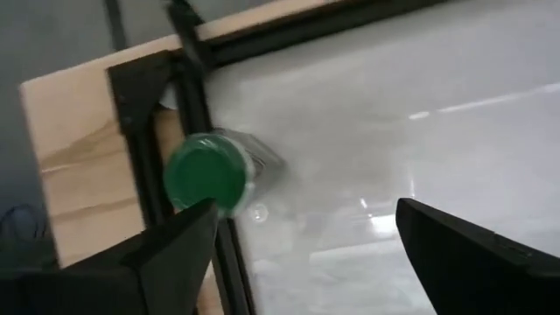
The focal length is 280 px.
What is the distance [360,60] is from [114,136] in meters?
0.229

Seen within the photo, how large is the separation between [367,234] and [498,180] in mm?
106

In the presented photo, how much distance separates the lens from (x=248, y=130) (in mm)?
241

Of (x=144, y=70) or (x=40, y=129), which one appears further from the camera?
(x=40, y=129)

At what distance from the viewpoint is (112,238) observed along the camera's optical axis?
0.876ft

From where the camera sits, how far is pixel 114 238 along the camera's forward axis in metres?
0.267

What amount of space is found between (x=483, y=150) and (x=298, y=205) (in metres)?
0.149

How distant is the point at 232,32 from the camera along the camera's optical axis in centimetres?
22.4

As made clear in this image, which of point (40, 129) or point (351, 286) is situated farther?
point (40, 129)

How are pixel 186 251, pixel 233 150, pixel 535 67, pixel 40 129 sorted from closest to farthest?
1. pixel 186 251
2. pixel 233 150
3. pixel 535 67
4. pixel 40 129

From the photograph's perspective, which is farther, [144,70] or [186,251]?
[144,70]

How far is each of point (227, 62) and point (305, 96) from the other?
70 mm

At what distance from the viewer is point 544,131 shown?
0.209 metres

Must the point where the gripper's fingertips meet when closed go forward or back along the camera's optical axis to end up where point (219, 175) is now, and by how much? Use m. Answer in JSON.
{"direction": "forward", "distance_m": 0.028}

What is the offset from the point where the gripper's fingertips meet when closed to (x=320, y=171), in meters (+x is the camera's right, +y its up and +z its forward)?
(0.021, 0.009, 0.124)

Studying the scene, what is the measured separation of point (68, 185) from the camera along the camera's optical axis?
27.1cm

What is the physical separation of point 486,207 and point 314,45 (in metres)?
0.185

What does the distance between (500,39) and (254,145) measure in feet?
0.668

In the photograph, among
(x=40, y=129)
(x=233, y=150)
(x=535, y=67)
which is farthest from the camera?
(x=40, y=129)

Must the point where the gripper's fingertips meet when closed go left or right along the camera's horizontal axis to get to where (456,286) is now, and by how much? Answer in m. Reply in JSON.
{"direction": "right", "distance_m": 0.037}

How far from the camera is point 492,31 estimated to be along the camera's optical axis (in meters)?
0.211

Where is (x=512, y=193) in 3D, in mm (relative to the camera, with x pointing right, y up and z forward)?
(175, -26, 213)

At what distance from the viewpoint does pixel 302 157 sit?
0.235 metres

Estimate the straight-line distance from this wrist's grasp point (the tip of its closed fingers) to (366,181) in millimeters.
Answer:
132

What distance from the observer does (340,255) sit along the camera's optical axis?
0.768 ft

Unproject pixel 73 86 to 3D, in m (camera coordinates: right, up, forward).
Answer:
(-0.198, 0.070, 0.266)

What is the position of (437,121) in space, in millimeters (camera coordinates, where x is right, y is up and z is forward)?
(121, 30, 219)
